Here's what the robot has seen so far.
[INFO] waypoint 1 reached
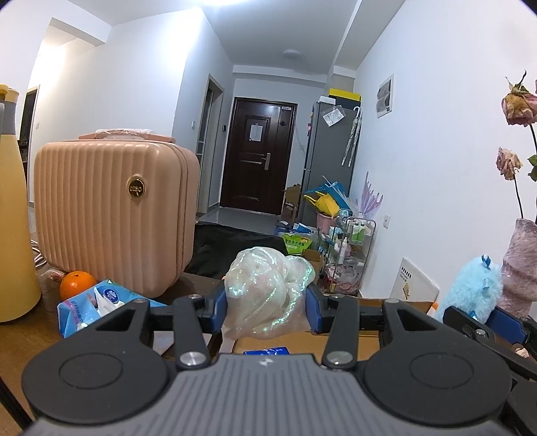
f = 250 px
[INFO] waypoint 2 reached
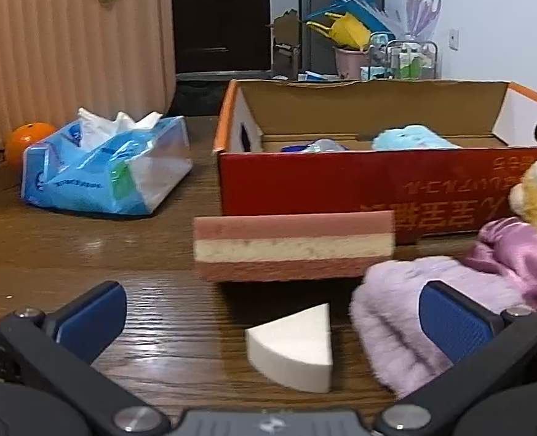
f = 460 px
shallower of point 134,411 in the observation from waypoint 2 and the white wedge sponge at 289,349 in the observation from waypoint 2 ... point 134,411 in the observation from waypoint 2
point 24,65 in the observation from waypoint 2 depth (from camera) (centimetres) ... 42.5
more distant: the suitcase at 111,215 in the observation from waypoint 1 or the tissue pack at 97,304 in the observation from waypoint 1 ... suitcase
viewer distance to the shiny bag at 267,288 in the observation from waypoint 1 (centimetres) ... 12.7
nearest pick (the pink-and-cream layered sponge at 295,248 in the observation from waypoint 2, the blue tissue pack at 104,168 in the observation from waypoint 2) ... pink-and-cream layered sponge
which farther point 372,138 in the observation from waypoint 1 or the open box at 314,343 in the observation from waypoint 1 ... point 372,138 in the observation from waypoint 1
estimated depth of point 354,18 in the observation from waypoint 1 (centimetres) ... 170.9
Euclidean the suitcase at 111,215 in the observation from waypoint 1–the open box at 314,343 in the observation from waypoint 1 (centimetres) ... 33.4
